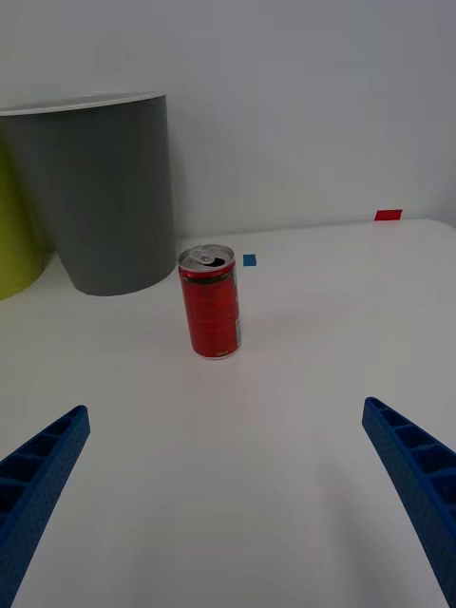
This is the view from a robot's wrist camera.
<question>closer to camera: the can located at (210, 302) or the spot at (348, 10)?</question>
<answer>the can located at (210, 302)</answer>
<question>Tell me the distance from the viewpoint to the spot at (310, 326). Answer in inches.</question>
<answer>15.9 inches</answer>
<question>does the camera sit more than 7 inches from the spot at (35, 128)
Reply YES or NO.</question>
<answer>YES</answer>
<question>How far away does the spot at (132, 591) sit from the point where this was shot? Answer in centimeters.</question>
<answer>20.9 centimeters</answer>
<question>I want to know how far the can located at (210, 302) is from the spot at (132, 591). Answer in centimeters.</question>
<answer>21.0 centimeters</answer>
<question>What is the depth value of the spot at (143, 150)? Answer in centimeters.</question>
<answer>41.7 centimeters</answer>
